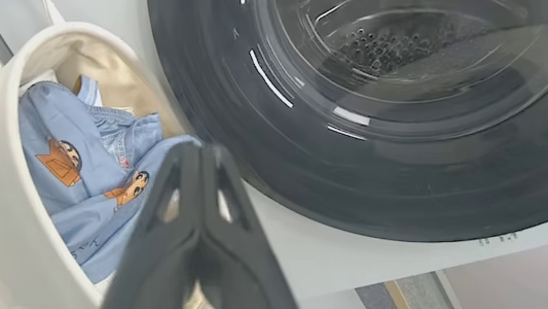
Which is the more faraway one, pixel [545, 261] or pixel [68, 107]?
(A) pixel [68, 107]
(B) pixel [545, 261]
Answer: B
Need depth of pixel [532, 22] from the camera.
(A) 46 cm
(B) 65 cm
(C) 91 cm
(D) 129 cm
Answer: A
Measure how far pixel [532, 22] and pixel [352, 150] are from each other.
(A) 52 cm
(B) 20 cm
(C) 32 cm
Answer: B
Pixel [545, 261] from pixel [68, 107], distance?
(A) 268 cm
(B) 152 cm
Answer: B
